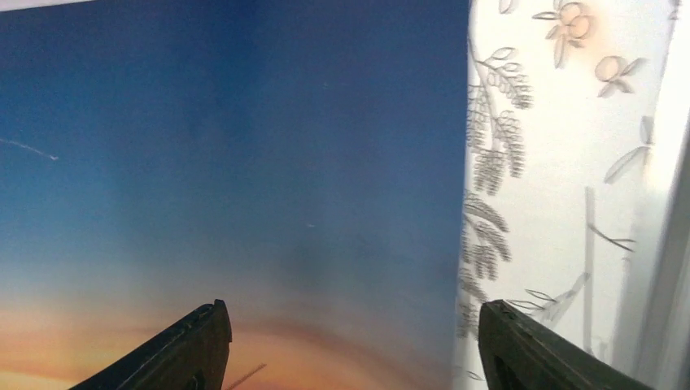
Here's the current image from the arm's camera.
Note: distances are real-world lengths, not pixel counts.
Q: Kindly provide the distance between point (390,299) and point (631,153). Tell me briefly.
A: Close to 3.0 inches.
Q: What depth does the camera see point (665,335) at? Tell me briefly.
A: About 4.1 inches from the camera.
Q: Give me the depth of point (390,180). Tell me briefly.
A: About 3.9 inches from the camera.
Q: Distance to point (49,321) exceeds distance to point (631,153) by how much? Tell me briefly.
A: Around 1.4 inches, I think.
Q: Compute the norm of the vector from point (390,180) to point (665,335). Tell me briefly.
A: approx 3.7 inches
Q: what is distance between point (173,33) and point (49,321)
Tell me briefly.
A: The distance is about 4.5 inches.
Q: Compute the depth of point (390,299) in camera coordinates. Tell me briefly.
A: It's roughly 4.3 inches from the lens.
